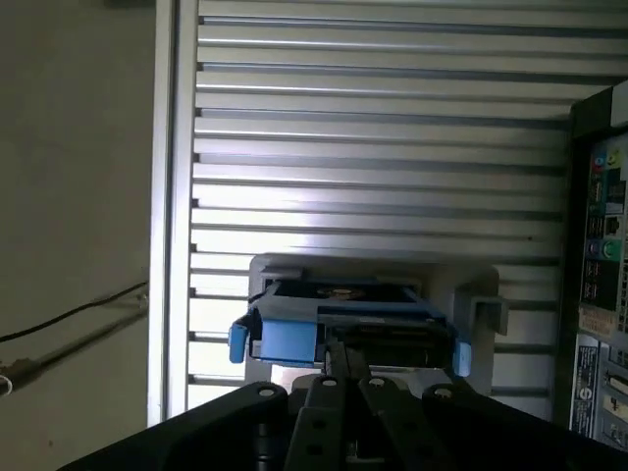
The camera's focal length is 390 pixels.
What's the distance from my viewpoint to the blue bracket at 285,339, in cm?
Roughly 18.5 centimeters.
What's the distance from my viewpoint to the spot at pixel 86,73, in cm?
Roughly 114.5 centimeters.
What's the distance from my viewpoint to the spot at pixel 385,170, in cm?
Roughly 33.4 centimeters.
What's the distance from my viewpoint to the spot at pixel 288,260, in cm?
Roughly 33.9 centimeters.
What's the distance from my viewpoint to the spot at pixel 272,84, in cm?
Roughly 33.5 centimeters.
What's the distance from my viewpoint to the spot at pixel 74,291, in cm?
Roughly 116.5 centimeters.
